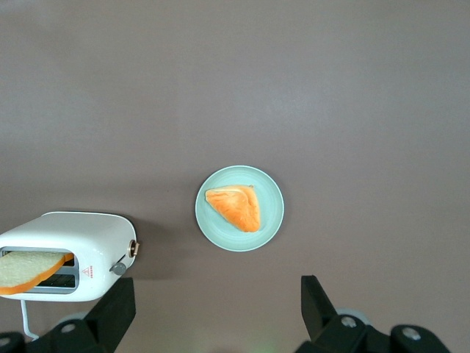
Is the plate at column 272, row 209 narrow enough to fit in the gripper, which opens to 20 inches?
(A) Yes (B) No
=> (A) Yes
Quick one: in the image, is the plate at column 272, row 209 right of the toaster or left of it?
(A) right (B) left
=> (A) right
